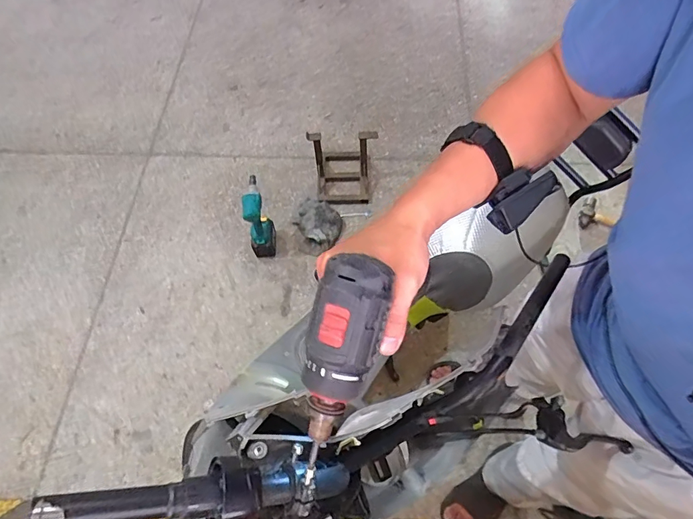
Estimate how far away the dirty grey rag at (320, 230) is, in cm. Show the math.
Endpoints: (316, 198), (316, 255)
Real size ≈ 21.9 cm
Size in the image = 255 - 198 = 57 px
Focal length ≈ 440 px
Distance from the camera = focal length · real size / size in the image = 440 · 21.9 / 57 = 169.1 cm
